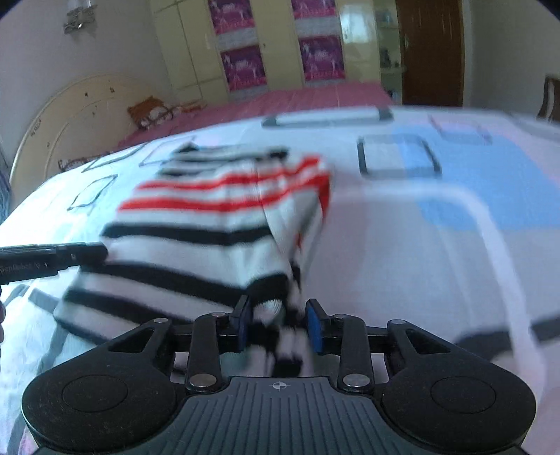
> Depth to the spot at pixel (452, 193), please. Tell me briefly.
The spot at pixel (452, 193) sits about 23.2 cm away.
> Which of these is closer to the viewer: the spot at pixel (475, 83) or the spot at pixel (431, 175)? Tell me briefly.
I'd say the spot at pixel (431, 175).
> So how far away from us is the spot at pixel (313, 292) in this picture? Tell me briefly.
Its depth is about 18.6 cm.
